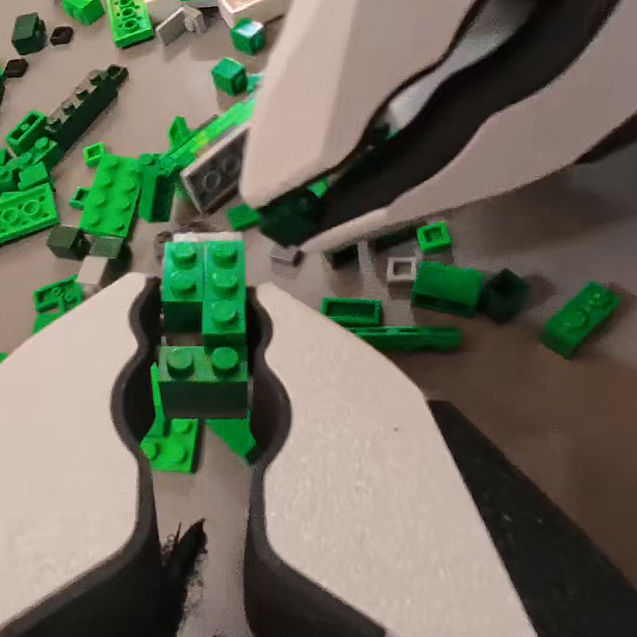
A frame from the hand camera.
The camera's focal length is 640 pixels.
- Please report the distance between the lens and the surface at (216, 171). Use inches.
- 7.7in
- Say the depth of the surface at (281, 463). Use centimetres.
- 8.3cm
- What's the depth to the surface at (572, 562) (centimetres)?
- 7.8cm
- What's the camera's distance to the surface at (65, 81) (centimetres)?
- 24.4cm
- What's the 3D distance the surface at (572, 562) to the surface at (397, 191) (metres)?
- 0.074m
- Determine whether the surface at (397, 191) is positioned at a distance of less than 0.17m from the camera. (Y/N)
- Y
